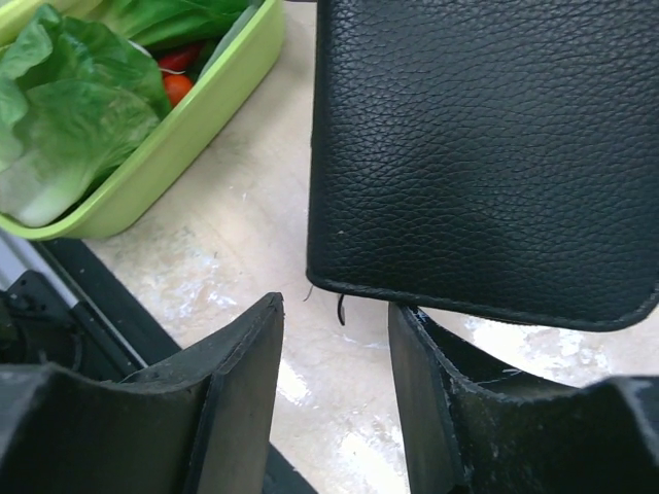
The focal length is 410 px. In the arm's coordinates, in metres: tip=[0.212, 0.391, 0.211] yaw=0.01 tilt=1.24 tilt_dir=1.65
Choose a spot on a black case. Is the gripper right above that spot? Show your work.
Black case: at (486, 165)
Spot straight below the gripper: (333, 301)
Error right in the picture ≈ 0.051 m
Error up in the picture ≈ 0.024 m
Picture right, in the arm's axes = (cos(yaw), sin(yaw)) = (cos(0.01), sin(0.01)) = (1.000, 0.010)
Picture up, in the arm's axes = (-sin(yaw), cos(yaw)) = (-0.010, 1.000)
Move = error right · picture right + error up · picture up = 0.051 · (1.000, 0.010) + 0.024 · (-0.010, 1.000) = (0.051, 0.025) m
Target = tip + move = (0.212, 0.391) + (0.051, 0.025) = (0.263, 0.416) m
Length of the move = √(0.051² + 0.025²) = 0.057 m
Lined up (within 0.02 m)? 0.057 ≥ 0.02, so no
